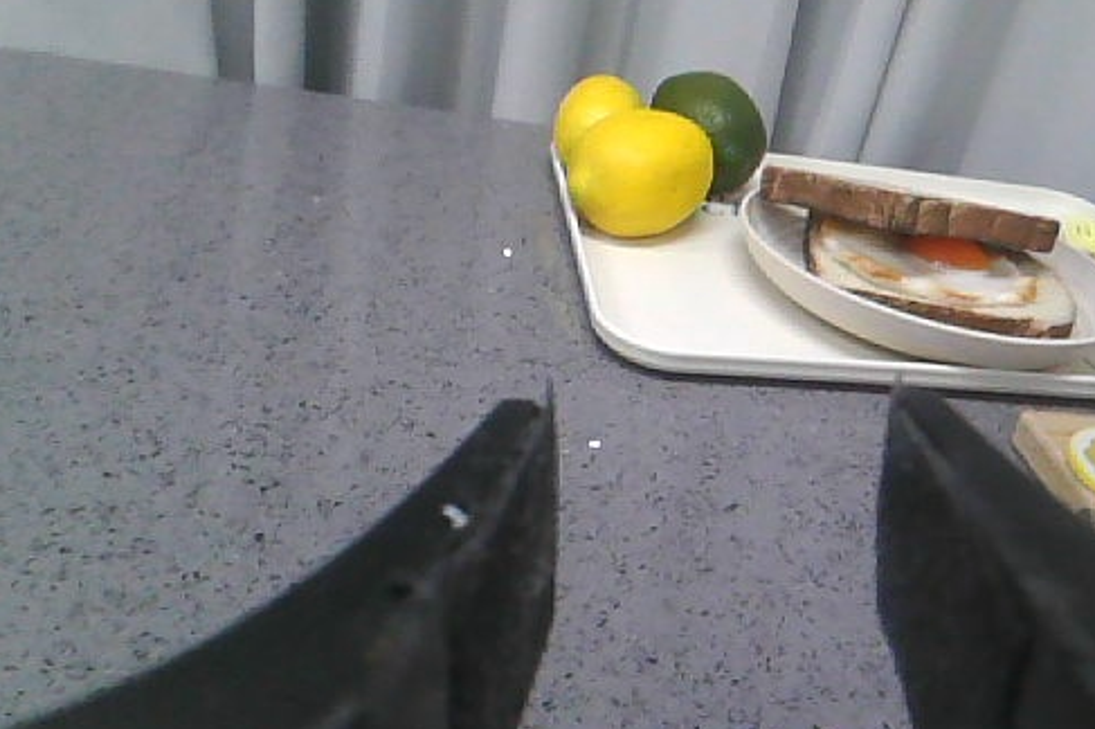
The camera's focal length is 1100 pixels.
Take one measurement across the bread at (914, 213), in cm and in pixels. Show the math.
Actual size ≈ 15.1 cm
Opposite edges: (761, 184), (1055, 241)
Size in pixels = √((1055 - 761)² + (241 - 184)²) = 299 px
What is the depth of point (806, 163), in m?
0.718
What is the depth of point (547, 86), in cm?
71.7
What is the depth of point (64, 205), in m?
0.479
